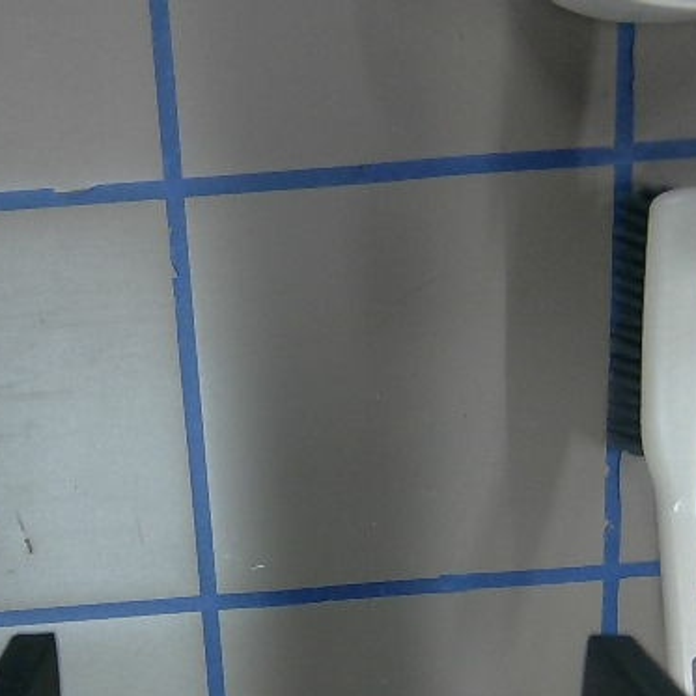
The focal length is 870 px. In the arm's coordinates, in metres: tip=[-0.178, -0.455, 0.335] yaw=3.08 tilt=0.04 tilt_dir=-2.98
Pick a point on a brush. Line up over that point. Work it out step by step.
Brush: pixel (678, 430)
Where the gripper would land: (267, 395)
Gap right in the image ≈ 0.206 m
Gap up in the image ≈ -0.013 m
Image right, in the arm's axes = (cos(yaw), sin(yaw)) = (cos(3.08), sin(3.08)) = (-0.998, 0.062)
Image up, in the arm's axes = (-sin(yaw), cos(yaw)) = (-0.062, -0.998)
Move = gap right × image right + gap up × image up = 0.206 × (-0.998, 0.062) + (-0.013) × (-0.062, -0.998) = (-0.205, 0.026) m
Goal = tip + move = (-0.178, -0.455) + (-0.205, 0.026) = (-0.383, -0.429) m
Length of the move = √((-0.205)² + 0.026²) = 0.207 m
Already lined up (within 0.02 m)? 0.207 ≥ 0.02, so no
